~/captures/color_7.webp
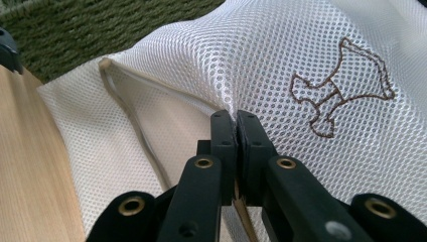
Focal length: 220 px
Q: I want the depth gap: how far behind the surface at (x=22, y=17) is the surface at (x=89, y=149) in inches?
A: 1.9 inches
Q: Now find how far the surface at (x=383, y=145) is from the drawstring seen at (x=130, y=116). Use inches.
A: 9.1 inches
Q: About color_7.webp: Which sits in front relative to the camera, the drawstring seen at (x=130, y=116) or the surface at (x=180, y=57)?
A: The surface at (x=180, y=57)
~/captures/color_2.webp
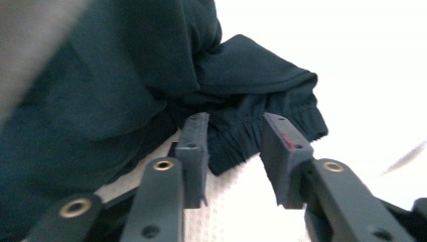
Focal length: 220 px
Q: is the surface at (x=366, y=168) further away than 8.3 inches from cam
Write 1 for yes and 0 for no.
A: 0
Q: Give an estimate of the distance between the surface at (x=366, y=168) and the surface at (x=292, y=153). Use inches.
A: 4.3 inches
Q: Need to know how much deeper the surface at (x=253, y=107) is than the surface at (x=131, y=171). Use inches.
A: 1.0 inches
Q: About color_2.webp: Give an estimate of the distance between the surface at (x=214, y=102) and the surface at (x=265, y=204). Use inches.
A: 2.7 inches
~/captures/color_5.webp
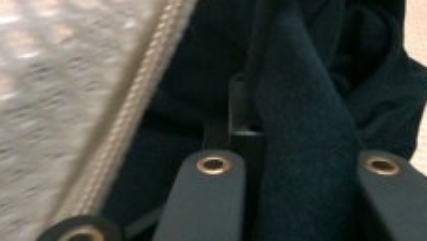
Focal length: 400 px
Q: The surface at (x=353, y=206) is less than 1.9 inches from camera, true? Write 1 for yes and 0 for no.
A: 0
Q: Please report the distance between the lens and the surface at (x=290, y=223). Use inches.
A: 2.7 inches
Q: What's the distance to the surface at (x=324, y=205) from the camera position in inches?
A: 2.8 inches
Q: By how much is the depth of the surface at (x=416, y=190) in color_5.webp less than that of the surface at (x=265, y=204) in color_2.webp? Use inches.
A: 2.4 inches
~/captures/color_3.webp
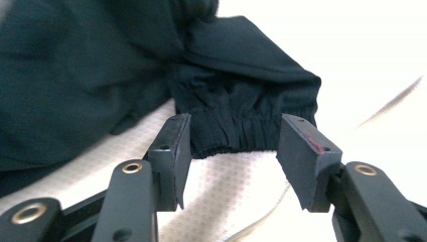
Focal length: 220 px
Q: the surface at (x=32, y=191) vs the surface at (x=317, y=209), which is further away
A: The surface at (x=32, y=191)
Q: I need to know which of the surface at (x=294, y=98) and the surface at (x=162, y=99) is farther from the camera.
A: The surface at (x=162, y=99)
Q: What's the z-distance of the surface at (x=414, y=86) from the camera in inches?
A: 6.9 inches
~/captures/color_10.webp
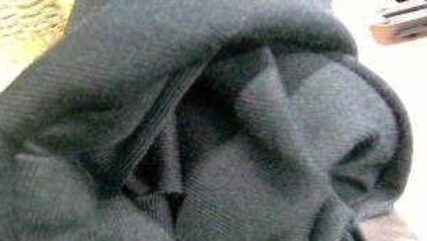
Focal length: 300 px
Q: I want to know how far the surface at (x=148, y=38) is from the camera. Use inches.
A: 2.1 inches
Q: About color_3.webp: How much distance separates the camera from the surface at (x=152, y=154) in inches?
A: 2.7 inches
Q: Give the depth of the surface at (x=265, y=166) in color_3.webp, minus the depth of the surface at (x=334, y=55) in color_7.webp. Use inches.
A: -1.3 inches
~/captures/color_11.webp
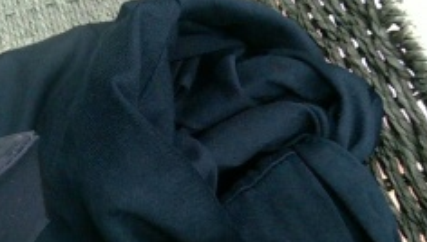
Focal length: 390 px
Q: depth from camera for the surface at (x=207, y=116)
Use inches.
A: 5.3 inches
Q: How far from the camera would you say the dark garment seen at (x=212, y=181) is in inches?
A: 4.9 inches
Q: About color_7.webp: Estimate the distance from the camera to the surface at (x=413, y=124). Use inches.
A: 5.8 inches
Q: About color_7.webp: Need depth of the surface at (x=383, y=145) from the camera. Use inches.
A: 6.1 inches
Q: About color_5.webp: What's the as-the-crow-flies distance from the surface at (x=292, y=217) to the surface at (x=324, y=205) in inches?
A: 0.2 inches
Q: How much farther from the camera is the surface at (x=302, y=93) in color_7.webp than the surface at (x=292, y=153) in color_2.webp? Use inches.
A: 3.1 inches
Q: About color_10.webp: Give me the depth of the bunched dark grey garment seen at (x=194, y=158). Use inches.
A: 2.5 inches
